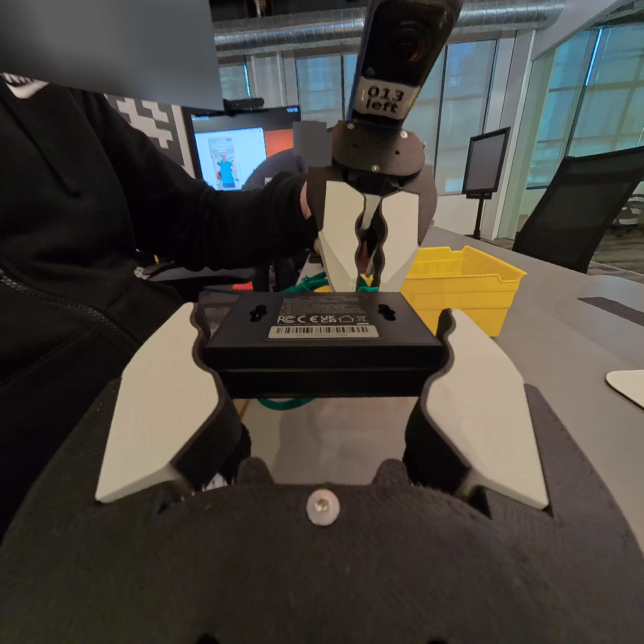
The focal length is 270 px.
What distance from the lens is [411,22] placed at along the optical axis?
13.4 centimetres

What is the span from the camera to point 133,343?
248mm

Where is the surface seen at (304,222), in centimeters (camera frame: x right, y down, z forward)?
(-2.0, -11.3, 30.8)

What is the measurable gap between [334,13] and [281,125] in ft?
5.013

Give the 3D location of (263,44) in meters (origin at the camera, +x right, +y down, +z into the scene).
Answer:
(-0.747, -3.518, 3.428)

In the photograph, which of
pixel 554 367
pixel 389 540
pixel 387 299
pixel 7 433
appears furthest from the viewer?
pixel 554 367

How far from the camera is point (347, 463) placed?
0.774 feet

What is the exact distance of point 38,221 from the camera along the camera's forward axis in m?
0.225

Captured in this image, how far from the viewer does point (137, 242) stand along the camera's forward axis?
37.0 centimetres

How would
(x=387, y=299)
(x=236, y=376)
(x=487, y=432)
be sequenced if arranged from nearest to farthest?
(x=487, y=432)
(x=236, y=376)
(x=387, y=299)

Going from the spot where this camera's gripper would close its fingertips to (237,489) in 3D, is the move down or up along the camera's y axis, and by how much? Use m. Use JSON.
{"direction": "down", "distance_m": 0.042}

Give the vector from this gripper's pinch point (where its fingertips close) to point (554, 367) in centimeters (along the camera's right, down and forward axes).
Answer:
(29.1, 6.7, 19.5)

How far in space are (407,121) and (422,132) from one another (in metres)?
0.327

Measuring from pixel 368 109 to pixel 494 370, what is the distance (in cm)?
20.0

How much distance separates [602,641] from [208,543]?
60mm

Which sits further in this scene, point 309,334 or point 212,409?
point 309,334

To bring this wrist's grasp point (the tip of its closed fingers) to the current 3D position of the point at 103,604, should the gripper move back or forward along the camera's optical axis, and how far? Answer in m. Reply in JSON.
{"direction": "back", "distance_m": 0.105}

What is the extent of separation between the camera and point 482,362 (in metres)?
0.088

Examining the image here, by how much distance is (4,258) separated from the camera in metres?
0.200

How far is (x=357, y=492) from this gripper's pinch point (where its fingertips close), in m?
0.102

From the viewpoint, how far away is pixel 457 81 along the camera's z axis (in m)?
4.098

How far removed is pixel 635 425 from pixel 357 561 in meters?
0.360

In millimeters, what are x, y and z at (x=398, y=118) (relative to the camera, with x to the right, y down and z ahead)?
(57, -150, 199)

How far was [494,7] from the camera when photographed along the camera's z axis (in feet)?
10.501

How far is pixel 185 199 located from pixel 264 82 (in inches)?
190.80

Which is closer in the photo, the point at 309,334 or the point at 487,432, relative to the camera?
the point at 487,432
